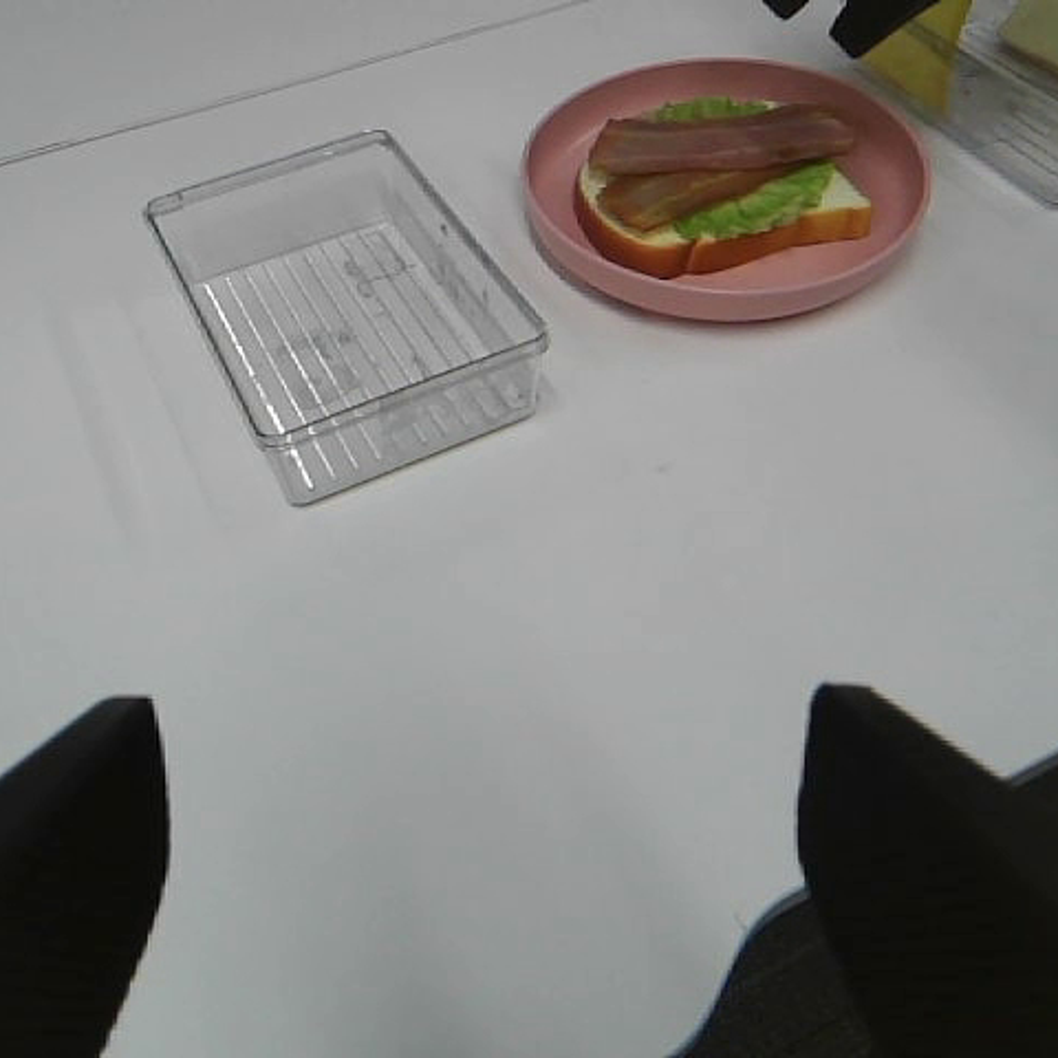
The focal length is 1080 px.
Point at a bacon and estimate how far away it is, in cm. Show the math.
Location: (799, 131)
Edges: (590, 152), (850, 129)
Apparent size = √((850 − 590)² + (152 − 129)²) = 261 px
Actual size ≈ 13.5 cm
Distance from the camera = focal length × actual size / apparent size = 1080 × 13.5 / 261 = 55.9 cm
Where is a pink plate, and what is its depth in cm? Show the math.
Location: (807, 276)
Edges: (527, 190), (929, 190)
Apparent size = 929 − 527 = 402 px
Actual size ≈ 20.3 cm
Distance from the camera = focal length × actual size / apparent size = 1080 × 20.3 / 402 = 54.5 cm
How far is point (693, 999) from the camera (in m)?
0.334
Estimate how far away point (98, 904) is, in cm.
10.0
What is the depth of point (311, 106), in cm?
68.5
